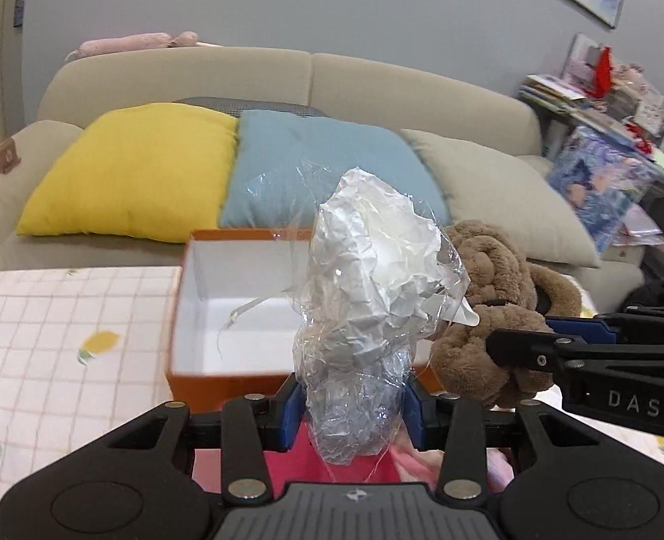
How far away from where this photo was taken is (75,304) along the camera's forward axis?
0.427 meters

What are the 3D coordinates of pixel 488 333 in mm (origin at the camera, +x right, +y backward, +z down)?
(83, -180, 33)

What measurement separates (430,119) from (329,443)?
1.263 meters

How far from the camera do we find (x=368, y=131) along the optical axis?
0.785 meters

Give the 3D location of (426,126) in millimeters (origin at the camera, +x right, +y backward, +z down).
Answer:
(323, -1189, -508)

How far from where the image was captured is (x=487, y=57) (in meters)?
1.232

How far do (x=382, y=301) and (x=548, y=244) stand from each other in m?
0.709

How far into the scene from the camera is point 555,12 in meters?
1.085

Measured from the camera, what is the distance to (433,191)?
0.682 m

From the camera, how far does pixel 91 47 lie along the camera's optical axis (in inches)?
36.06

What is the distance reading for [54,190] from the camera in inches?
19.97

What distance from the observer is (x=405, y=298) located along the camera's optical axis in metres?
0.110

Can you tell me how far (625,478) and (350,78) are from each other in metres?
1.251

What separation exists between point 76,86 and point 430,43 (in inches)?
50.69

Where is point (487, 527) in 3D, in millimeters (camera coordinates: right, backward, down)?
(25, -45, 42)

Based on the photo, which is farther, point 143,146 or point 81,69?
point 81,69

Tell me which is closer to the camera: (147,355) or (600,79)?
(147,355)

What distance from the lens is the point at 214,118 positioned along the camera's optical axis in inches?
29.01

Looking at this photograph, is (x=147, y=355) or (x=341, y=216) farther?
(x=147, y=355)

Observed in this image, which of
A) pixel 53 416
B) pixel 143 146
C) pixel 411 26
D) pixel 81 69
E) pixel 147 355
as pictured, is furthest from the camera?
pixel 411 26

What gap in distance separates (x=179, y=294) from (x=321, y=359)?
0.861 feet

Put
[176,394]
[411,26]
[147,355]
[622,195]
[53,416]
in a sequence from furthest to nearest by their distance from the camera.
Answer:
[411,26] → [622,195] → [147,355] → [53,416] → [176,394]

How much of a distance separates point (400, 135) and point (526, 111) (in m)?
0.770
